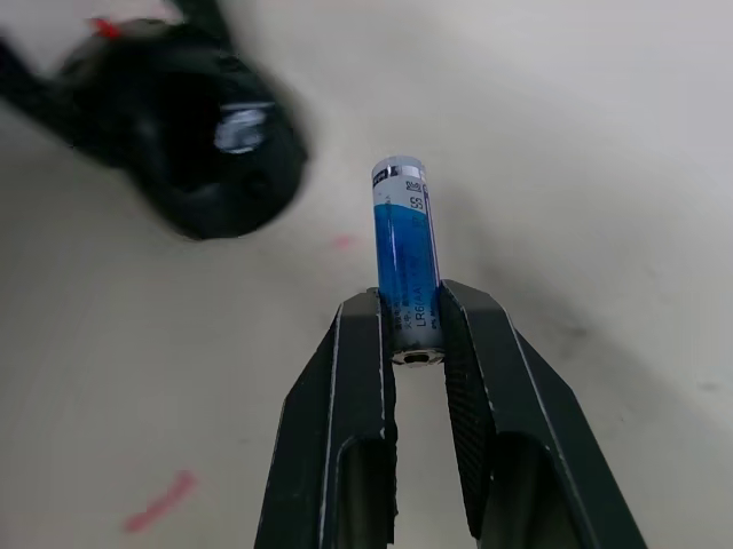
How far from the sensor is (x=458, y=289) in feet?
0.30

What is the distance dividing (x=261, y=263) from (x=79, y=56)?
0.11 meters

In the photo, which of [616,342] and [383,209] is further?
[616,342]

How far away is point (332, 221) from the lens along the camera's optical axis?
0.517ft

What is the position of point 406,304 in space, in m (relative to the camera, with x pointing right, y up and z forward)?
(0.009, -0.007, 0.090)

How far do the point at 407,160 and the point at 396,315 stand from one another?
40 mm

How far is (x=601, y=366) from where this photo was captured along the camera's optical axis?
5.10 inches

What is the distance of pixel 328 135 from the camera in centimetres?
17.4

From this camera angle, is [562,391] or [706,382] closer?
[562,391]

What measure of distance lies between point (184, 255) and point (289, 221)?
0.123 feet

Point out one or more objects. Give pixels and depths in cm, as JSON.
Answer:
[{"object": "battery", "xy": [409, 243], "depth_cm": 9.7}]

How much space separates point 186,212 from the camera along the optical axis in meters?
0.15

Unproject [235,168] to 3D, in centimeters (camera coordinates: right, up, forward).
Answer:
(-4.1, 3.3, 14.7)

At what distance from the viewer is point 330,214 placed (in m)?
0.16

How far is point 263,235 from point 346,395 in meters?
0.10

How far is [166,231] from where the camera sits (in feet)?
0.52

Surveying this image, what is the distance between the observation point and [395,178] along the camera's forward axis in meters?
0.10
